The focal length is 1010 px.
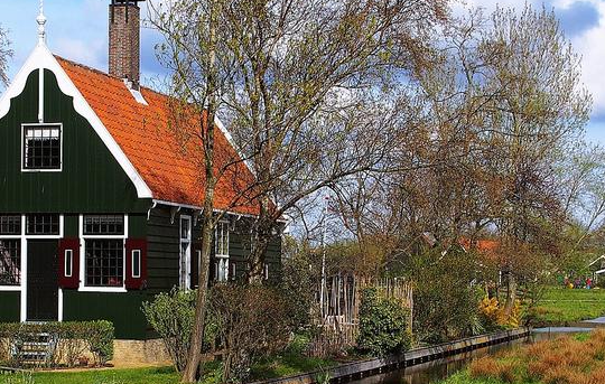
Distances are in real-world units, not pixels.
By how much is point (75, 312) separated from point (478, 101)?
20102 millimetres

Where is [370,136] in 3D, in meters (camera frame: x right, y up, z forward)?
(1.37, 1.13, 20.76)

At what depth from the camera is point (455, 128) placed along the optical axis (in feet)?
80.2

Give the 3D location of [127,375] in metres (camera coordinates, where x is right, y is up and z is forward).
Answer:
(-3.55, -3.72, 20.22)

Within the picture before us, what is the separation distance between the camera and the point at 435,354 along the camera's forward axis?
103 feet

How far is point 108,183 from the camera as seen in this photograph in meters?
23.7

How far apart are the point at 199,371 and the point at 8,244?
7.24 m

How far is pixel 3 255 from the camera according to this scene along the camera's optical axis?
2434 centimetres

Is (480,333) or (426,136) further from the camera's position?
(480,333)

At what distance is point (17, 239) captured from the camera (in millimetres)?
24148

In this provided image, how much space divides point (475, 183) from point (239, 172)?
275 inches

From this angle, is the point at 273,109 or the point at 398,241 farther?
the point at 398,241

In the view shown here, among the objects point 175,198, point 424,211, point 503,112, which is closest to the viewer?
point 175,198

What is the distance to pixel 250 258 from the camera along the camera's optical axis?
22488 millimetres

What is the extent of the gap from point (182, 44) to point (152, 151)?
728 cm

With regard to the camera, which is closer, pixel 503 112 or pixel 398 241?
pixel 398 241

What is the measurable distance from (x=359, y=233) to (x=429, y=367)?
6721mm

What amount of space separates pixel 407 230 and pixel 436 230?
202 centimetres

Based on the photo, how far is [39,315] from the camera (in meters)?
23.7

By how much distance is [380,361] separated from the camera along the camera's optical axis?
87.5 feet

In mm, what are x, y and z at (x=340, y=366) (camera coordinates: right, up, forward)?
(905, -4204, 24212)

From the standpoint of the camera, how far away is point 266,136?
21.3 meters

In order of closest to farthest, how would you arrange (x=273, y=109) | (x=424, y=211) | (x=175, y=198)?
1. (x=273, y=109)
2. (x=175, y=198)
3. (x=424, y=211)
